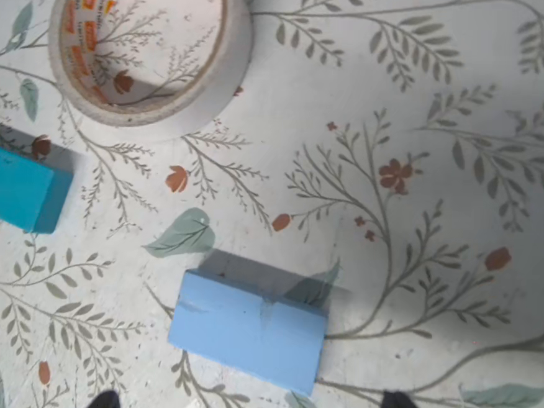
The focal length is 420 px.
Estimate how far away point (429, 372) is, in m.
0.162
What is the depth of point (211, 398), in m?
0.179
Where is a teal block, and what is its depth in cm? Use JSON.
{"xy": [7, 183], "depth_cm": 20.1}
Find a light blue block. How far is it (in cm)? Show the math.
Pixel: (248, 331)
Opposite edges: (176, 307), (320, 354)
Size in the image = √((320 - 176)² + (354 - 307)²) = 151 px
Actual size ≈ 6.0 cm
Distance from the camera = focal length · actual size / size in the image = 420 · 6.0 / 151 = 16.7 cm
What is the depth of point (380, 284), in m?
0.171
